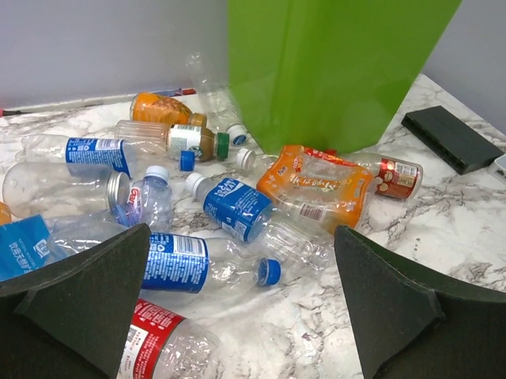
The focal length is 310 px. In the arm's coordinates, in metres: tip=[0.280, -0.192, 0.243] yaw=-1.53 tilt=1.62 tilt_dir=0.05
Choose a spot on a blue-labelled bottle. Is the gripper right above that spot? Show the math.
Blue-labelled bottle: at (243, 211)
Where the gripper would land: (223, 362)
Gap right in the picture ≈ 0.011 m
Gap up in the picture ≈ 0.149 m
Picture right, in the arm's axes = (cos(yaw), sin(yaw)) = (cos(-1.53), sin(-1.53)) = (0.041, -0.999)
Picture up, in the arm's axes = (-sin(yaw), cos(yaw)) = (0.999, 0.041)
Move = gap right * picture right + gap up * picture up = 0.011 * (0.041, -0.999) + 0.149 * (0.999, 0.041) = (0.149, -0.005) m
Target = tip + move = (0.280, -0.192) + (0.149, -0.005) = (0.429, -0.197) m
Distance to move = sqrt(0.149^2 + (-0.005)^2) = 0.149 m
Lined up (within 0.02 m)? 0.149 >= 0.02, so no
